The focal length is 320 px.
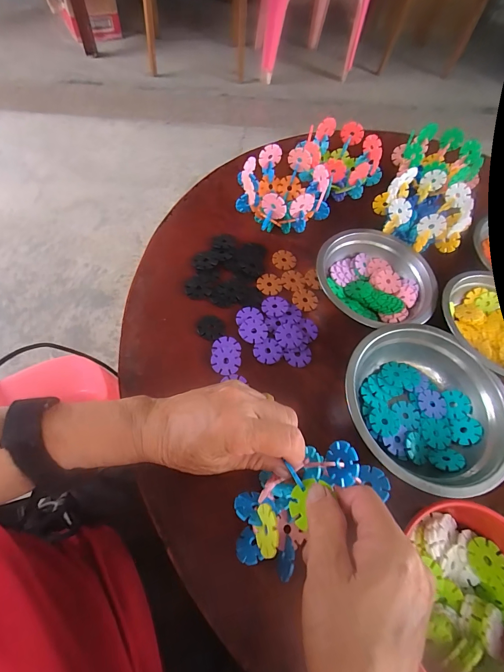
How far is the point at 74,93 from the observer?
4.686ft

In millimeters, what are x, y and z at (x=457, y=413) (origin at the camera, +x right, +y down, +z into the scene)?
(221, 83, 344)

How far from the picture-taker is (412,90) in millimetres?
1578

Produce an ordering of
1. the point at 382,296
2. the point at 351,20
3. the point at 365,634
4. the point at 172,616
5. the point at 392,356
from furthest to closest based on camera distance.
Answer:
the point at 351,20 > the point at 382,296 > the point at 392,356 > the point at 172,616 > the point at 365,634

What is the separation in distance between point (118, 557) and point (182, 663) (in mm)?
91

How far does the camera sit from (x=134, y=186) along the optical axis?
1183 millimetres

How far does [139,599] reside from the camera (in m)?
0.262

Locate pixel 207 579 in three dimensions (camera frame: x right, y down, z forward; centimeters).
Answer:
(-3.7, 20.1, 26.4)

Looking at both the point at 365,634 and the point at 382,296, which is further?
the point at 382,296

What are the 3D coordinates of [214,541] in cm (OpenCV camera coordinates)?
(-3.2, 17.9, 27.8)

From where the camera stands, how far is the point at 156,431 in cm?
23.1

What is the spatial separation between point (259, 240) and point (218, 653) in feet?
1.399

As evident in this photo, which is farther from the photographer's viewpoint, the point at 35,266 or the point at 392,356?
the point at 35,266

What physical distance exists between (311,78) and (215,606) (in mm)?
1997

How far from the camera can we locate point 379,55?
1586 millimetres

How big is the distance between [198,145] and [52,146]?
57.5 cm

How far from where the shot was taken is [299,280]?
1.367ft

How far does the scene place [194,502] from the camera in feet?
0.956

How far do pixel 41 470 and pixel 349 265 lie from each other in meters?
0.387

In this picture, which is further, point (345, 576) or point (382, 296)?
point (382, 296)

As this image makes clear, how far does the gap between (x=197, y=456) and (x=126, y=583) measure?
14.7 centimetres

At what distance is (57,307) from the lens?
3.126ft

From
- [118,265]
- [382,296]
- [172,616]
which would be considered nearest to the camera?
[172,616]
